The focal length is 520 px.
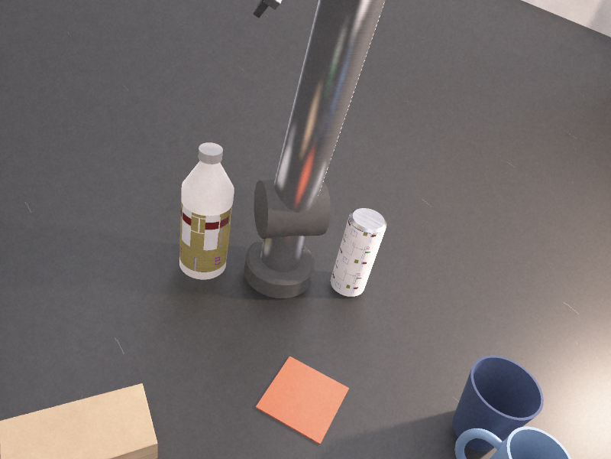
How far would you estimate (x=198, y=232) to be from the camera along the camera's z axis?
0.699 meters

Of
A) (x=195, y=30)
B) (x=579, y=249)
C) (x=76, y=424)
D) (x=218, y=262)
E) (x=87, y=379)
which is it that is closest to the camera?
(x=76, y=424)

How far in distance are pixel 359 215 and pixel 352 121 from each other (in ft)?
1.815

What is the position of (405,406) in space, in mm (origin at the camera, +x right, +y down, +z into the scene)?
(126, 222, 654)

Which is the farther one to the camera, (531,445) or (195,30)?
(195,30)

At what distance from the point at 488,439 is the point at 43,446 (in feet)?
1.455

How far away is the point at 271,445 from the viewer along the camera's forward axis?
58.5cm

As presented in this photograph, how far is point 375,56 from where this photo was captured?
1.558 meters

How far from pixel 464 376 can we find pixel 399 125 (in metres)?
0.696

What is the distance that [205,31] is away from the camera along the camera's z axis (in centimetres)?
147.6

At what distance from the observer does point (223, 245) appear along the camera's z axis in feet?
2.410

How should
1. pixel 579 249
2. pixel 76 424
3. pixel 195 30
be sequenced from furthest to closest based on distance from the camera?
pixel 195 30 > pixel 579 249 > pixel 76 424

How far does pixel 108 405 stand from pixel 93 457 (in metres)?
0.055

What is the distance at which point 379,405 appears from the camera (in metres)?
0.648

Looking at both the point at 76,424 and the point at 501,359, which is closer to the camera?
the point at 76,424

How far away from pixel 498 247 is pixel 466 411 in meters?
0.415

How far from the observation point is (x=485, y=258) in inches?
35.87

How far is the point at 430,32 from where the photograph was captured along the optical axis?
6.011ft

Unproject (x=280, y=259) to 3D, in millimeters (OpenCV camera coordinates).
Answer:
(-35, 42, 731)

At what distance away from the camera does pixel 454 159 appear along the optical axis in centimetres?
116.2

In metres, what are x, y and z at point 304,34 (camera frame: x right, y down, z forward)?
(-0.004, -0.599, 1.600)

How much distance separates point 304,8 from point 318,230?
52.14 inches
